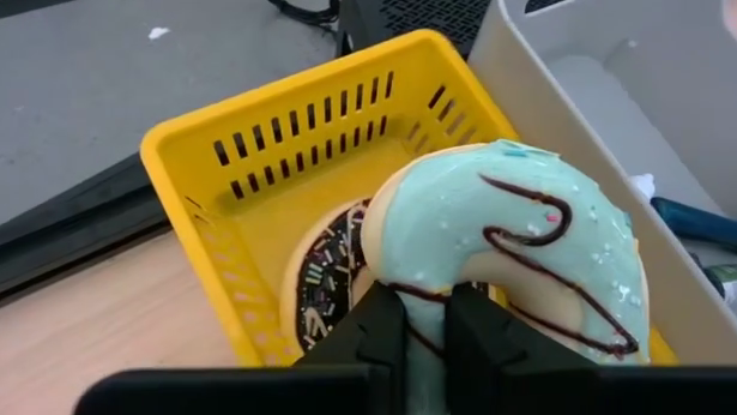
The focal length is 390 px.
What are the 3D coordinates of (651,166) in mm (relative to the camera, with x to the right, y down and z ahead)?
(156, -23, 209)

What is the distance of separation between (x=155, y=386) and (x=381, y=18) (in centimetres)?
61.1

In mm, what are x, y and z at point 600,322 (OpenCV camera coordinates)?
(52, 26, 84)

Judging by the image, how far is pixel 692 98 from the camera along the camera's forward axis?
19.2 cm

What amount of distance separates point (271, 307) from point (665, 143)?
228 millimetres

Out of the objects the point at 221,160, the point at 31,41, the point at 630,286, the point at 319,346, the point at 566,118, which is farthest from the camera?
the point at 31,41

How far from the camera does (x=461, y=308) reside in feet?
0.257

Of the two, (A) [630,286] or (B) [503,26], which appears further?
(B) [503,26]

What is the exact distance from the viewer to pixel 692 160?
205 millimetres

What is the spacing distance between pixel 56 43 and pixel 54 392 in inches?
49.60

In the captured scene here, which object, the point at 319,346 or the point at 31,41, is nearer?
the point at 319,346

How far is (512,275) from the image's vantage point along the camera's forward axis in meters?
0.086

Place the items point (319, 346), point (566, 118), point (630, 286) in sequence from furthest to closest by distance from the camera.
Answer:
point (566, 118), point (630, 286), point (319, 346)

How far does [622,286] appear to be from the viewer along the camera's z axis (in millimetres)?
85

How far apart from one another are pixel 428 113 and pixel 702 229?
14.4cm

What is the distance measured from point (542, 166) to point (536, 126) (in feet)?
0.149

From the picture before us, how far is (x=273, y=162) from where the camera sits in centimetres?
15.7

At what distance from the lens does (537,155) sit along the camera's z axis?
8.8 cm

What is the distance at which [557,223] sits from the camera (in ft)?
0.269

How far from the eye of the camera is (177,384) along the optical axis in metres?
0.036

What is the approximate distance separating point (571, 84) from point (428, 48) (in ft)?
0.385

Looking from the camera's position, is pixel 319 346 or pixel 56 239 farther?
pixel 56 239

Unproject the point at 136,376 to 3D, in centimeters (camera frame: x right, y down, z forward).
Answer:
(-2.2, 1.6, 3.6)
